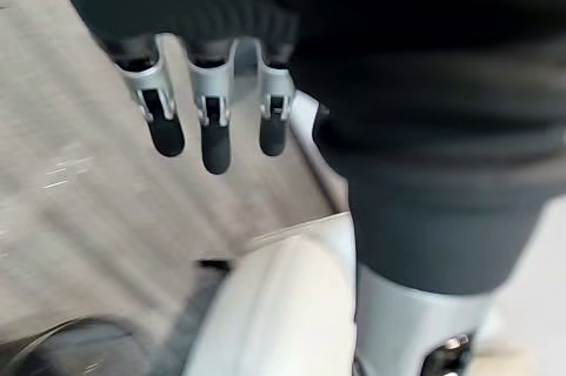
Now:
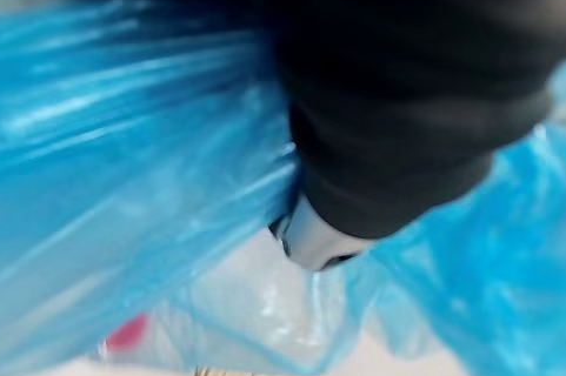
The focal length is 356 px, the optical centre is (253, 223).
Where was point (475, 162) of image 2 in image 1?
on the gripper
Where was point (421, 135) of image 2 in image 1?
on the gripper
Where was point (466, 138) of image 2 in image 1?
on the gripper
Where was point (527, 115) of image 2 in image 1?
on the gripper
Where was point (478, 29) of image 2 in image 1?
on the gripper
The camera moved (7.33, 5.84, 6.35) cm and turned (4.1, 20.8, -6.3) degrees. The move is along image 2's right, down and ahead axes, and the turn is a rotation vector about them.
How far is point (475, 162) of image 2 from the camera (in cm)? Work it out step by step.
Same point in image 1: it moves with the camera, so can't triangulate
Depth by eye ≈ 7.1 cm
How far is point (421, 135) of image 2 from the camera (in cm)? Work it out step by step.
Same point in image 1: it moves with the camera, so can't triangulate
Depth by eye ≈ 6.2 cm
